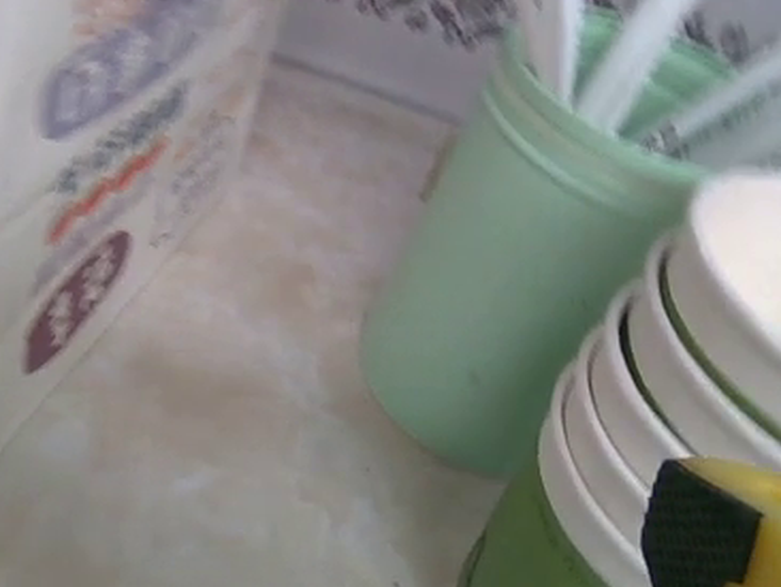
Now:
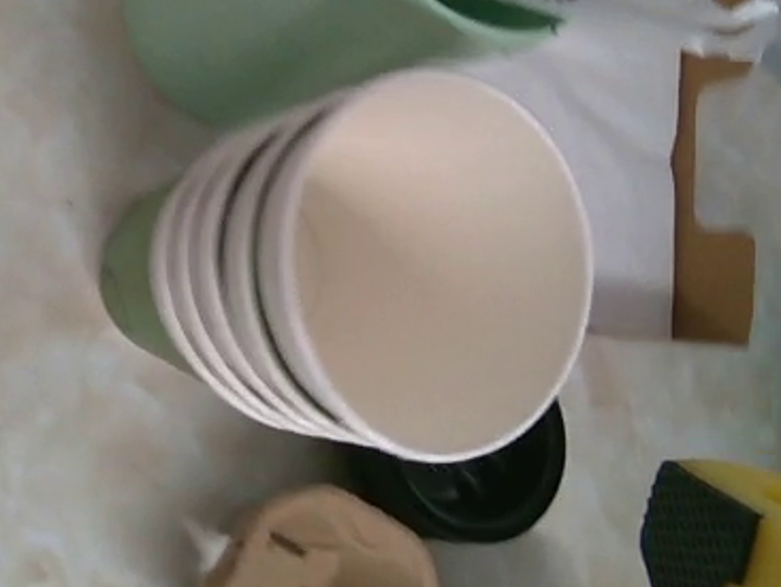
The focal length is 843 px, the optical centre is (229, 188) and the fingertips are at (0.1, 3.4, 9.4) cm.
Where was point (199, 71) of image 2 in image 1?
[474, 393]
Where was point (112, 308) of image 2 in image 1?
out of view
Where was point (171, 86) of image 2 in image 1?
[445, 439]
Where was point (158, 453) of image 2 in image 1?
out of view
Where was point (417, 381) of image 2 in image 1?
out of view
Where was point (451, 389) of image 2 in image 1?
out of view
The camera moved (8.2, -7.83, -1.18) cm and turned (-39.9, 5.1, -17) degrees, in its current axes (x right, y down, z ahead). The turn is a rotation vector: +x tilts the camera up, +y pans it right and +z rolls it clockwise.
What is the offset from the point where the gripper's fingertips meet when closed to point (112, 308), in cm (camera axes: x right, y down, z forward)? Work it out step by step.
In image 1: out of view, so can't triangulate
Depth ≈ 32.3 cm
Right of the camera = (x − centre x) × depth / focal length = (112 − 229) × 32.3 / 843 = -4.5 cm
Down from the camera = (y − centre y) × depth / focal length = (308 − 188) × 32.3 / 843 = 4.6 cm
Offset = (right, down, depth) − fingertips = (-4.5, 4.6, 32.3) − (0.1, 3.4, 9.4) = (-4.6, 1.2, 22.9) cm
Between the fingers? no
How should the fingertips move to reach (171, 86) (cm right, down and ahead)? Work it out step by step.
In image 1: (445, 439)
Lens distortion: small
Corrected for the turn = (445, 439) rotated by (39.9, -5.1, 17) degrees = (376, -122)
Disparity in y = -122 − 86 = -208 px
Pixels from centre = -122 − 188 = -310 px
Depth = (focal length × move down − pixels from centre × move ahead) / disparity = (843 × (-7.83) − (-310) × (-1.18)) / (-208) = (-6600.69 − 365.8) / (-208) = -6966.49 / (-208) = 33.5 cm
Right of the camera = (x − centre x) × depth / focal length = (171 − 229) × 33.5 / 843 = -2.3 cm
Down from the camera = (y − centre y) × depth / focal length = (86 − 188) × 33.5 / 843 = -4.1 cm
Offset = (right, down, depth) − fingertips = (-2.3, -4.1, 33.5) − (0.1, 3.4, 9.4) = (-2.4, -7.5, 24.1) cm
Between the fingers? no
